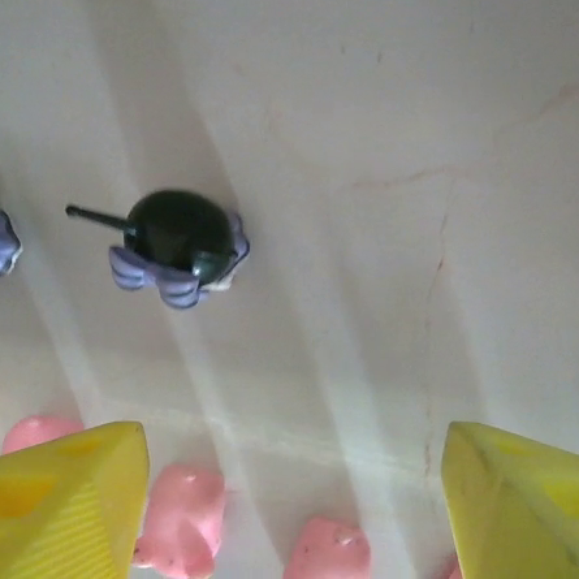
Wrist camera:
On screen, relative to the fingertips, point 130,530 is lower.
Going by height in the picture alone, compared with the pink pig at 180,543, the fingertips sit higher.
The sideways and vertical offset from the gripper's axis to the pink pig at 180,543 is 1.7 inches left and 4.1 inches down.
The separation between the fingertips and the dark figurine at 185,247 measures 3.3 inches.
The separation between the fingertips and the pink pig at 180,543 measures 4.9 inches.
